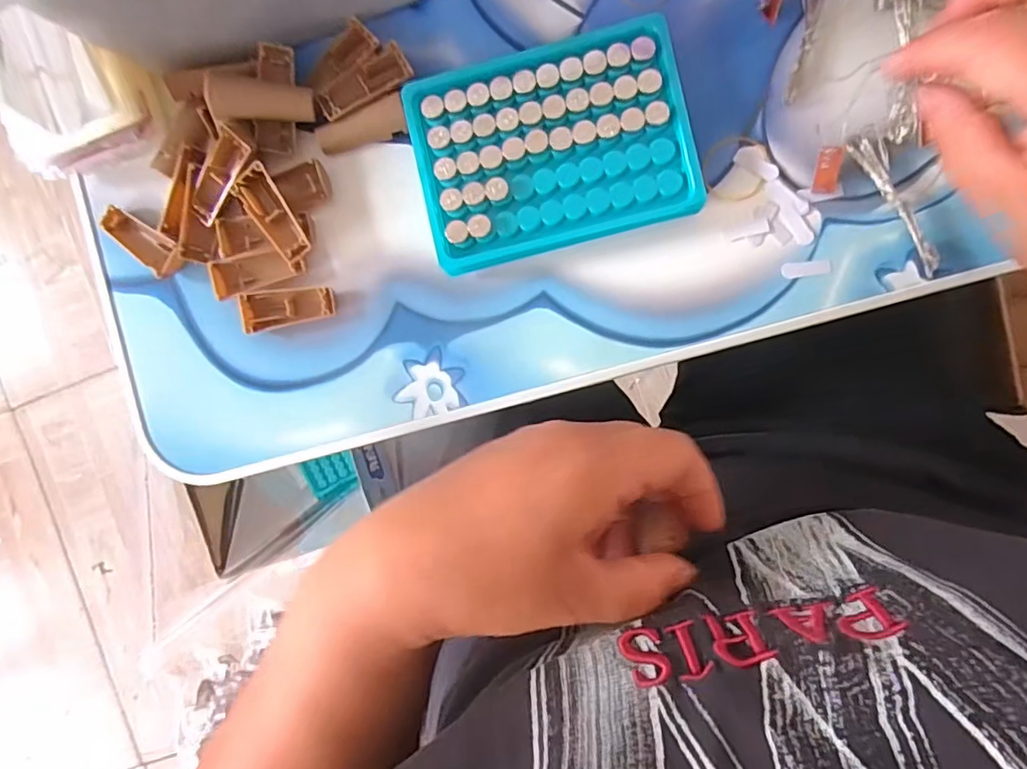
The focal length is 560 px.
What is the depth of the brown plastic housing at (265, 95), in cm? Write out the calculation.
Edges: (203, 97), (313, 99)
True span ≈ 5.6 cm
Span in the image = sqrt((313 - 203)^2 + (99 - 97)^2) = 110 px
Depth = focal length * true span / span in the image = 560 * 5.6 / 110 = 28.5 cm
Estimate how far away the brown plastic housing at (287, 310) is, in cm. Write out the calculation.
Edges: (240, 315), (335, 297)
True span ≈ 5.2 cm
Span in the image = sqrt((335 - 240)^2 + (315 - 297)^2) = 97 px
Depth = focal length * true span / span in the image = 560 * 5.2 / 97 = 30.0 cm
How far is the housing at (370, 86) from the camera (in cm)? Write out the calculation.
Edges: (321, 113), (405, 57)
True span ≈ 5.2 cm
Span in the image = sqrt((405 - 321)^2 + (113 - 57)^2) = 101 px
Depth = focal length * true span / span in the image = 560 * 5.2 / 101 = 28.8 cm
